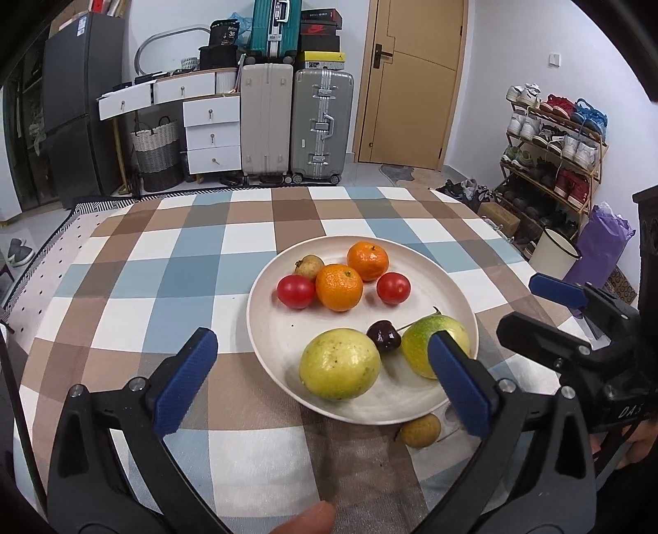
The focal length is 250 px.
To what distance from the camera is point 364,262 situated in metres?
0.27

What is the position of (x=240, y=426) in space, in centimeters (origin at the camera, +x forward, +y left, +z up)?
(15.7, 6.3, -13.1)

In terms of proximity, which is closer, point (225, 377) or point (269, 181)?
point (225, 377)

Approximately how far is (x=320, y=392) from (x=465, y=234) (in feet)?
1.33

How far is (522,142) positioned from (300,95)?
64.12 inches

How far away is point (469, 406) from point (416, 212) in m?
0.45

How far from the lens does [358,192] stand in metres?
0.51

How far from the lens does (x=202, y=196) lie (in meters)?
0.44

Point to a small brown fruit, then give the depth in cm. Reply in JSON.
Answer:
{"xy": [309, 266], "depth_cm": 26.2}

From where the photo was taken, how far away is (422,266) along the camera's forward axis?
293 mm

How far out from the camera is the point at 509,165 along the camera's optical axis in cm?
136.4

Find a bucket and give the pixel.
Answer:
(553, 253)

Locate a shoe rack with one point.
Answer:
(551, 152)

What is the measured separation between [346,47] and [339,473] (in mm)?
2593

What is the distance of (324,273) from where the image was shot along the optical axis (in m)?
0.24

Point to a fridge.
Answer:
[78,103]

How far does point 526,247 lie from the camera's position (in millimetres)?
1277

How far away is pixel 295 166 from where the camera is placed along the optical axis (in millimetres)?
1714

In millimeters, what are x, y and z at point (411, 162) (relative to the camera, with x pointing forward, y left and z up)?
(2528, -974, 1055)

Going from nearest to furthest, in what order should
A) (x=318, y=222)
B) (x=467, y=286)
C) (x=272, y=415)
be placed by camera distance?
1. (x=272, y=415)
2. (x=467, y=286)
3. (x=318, y=222)

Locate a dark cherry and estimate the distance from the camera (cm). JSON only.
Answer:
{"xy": [383, 336], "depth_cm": 20.7}

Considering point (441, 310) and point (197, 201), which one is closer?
point (441, 310)

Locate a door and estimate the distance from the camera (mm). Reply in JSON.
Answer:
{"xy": [411, 82], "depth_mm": 1965}
